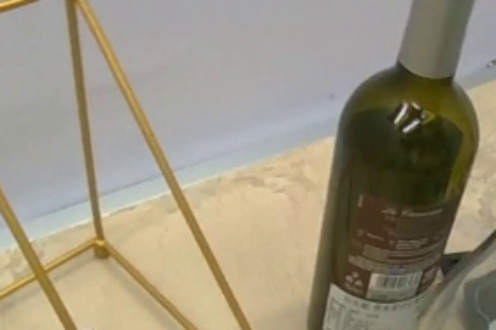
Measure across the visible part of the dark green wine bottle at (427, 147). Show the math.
Real size ≈ 7.3 cm
Endpoints: (337, 129), (476, 157)
Size in pixels = √((476 − 337)² + (157 − 129)²) = 142 px
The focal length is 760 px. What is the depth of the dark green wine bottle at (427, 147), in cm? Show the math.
Distance = focal length × real size / size in pixels = 760 × 7.3 / 142 = 39.1 cm
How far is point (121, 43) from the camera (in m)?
0.53
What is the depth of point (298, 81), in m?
0.66
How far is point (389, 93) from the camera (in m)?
0.37
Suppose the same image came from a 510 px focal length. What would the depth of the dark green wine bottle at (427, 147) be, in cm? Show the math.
Distance = focal length × real size / size in pixels = 510 × 7.3 / 142 = 26.2 cm
